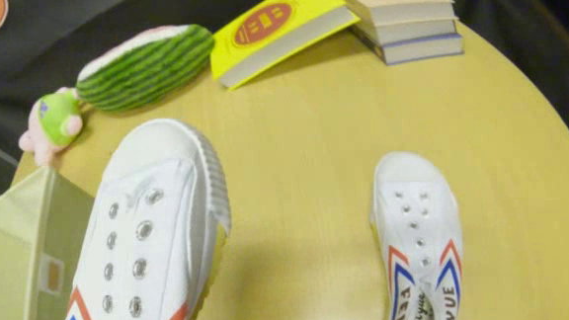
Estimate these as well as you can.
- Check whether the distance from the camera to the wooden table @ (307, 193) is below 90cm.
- Yes.
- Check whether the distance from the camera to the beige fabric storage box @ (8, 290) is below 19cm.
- No.
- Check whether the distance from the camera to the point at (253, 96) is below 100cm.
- Yes.
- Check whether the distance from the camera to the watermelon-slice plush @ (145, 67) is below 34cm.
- No.
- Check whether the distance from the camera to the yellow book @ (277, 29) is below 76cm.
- Yes.
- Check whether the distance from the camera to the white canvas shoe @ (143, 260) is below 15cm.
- Yes.
